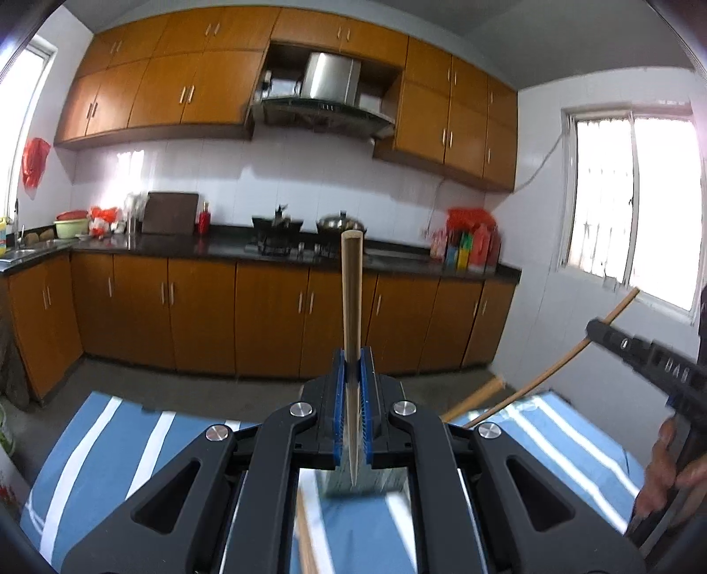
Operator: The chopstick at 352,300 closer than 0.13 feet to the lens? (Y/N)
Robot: N
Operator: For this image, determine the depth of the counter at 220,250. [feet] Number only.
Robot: 4.3
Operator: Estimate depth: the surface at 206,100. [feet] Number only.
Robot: 3.7
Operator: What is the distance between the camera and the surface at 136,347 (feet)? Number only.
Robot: 3.9
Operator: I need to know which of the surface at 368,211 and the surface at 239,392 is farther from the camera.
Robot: surface at 368,211
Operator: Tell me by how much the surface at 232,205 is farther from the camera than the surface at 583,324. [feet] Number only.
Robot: 1.4
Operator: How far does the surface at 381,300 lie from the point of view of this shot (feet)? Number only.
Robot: 5.1
